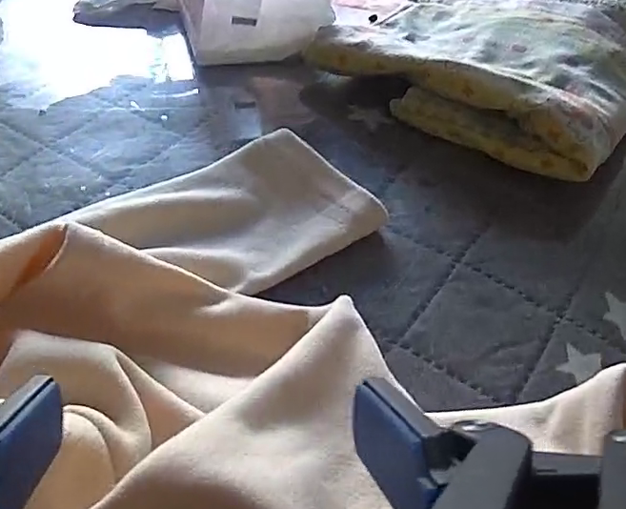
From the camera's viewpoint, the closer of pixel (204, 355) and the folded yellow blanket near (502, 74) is pixel (204, 355).
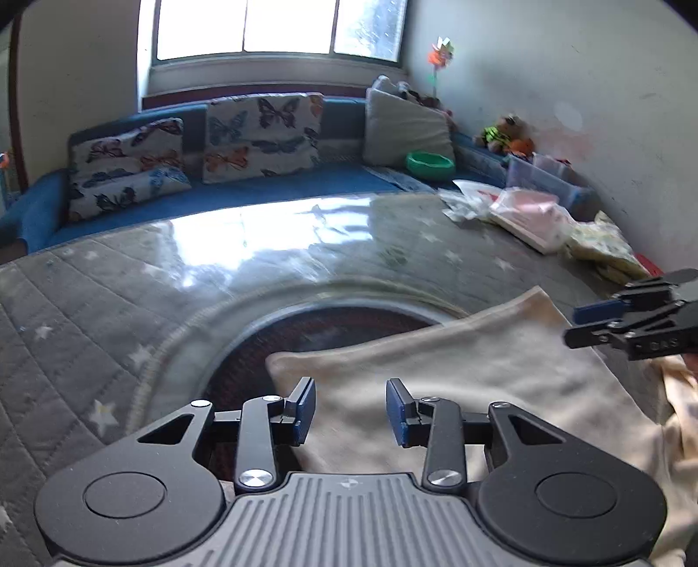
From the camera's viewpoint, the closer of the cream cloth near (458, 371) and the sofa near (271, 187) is the cream cloth.
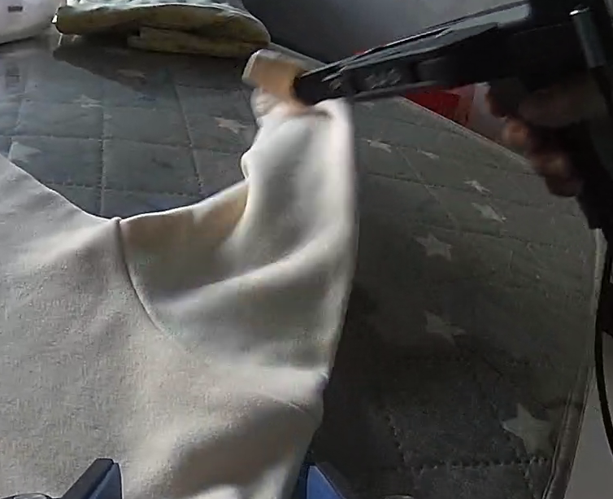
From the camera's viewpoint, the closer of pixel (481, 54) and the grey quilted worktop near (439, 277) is pixel (481, 54).
